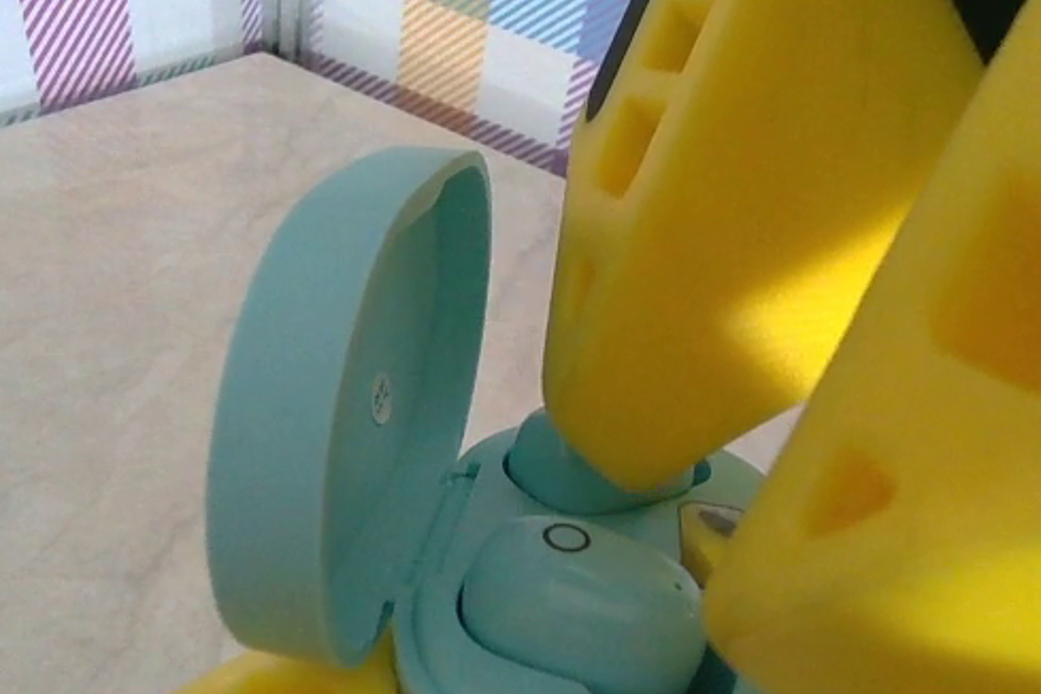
Always grabbing the leftmost remaining item in view, which of the lid located at 354,350 or the earbud located at 571,599 gets picked second?
=> The earbud.
To stop the lid located at 354,350 from being pushed sideways into the earbud located at 571,599, which side of the lid located at 354,350 should a stopper go on, left or right, as the camera sees it?
=> Right.
